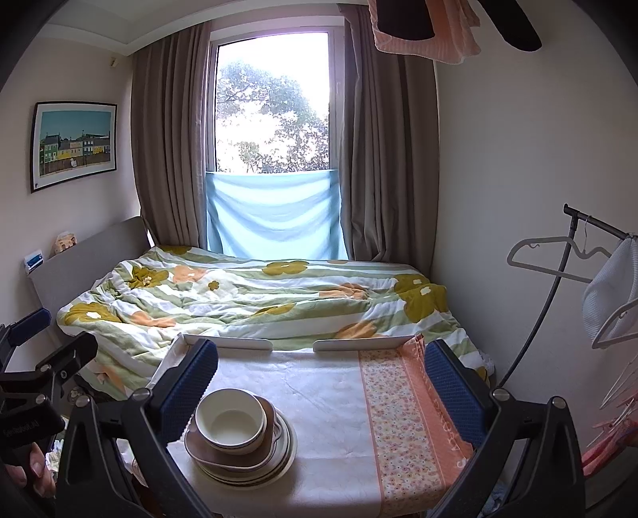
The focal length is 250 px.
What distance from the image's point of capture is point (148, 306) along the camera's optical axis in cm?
95.4

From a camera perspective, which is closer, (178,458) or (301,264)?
(178,458)

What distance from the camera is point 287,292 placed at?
1.158m

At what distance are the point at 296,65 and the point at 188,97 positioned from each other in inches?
33.80

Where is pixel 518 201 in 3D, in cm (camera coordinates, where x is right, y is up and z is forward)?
(77.3, 27.0, 68.9)

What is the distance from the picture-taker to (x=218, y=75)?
55.11 inches

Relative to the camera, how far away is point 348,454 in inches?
13.06

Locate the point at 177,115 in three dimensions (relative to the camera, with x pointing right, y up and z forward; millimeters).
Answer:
(-1058, 1172, 1347)

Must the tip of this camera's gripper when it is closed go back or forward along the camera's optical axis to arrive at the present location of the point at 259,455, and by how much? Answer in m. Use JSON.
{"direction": "forward", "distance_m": 0.147}

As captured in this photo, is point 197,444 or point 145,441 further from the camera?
point 197,444

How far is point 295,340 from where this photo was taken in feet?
2.829

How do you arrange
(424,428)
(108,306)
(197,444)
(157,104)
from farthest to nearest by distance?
(157,104)
(108,306)
(424,428)
(197,444)

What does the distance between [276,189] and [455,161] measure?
1.182m

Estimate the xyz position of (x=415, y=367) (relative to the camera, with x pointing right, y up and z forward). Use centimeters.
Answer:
(22.0, -21.7, 49.8)

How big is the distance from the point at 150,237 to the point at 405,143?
195.2 centimetres

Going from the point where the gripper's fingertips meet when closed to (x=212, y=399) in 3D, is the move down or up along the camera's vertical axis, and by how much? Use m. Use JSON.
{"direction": "down", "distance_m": 0.156}

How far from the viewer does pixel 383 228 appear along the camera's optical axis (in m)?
1.517

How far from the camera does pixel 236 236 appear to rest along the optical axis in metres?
1.697

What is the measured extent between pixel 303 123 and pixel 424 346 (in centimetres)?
170.2

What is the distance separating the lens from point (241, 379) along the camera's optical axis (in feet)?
1.596

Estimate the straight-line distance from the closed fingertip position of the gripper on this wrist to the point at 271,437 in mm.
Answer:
267

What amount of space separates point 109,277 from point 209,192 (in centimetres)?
94.4

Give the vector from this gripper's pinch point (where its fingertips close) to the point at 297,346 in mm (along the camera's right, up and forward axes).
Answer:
(-76, -228, 713)

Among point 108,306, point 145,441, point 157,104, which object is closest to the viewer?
point 145,441

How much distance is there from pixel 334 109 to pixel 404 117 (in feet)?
1.721

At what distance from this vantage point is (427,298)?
93.1 centimetres

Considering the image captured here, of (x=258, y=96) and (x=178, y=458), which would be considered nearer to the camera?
(x=178, y=458)
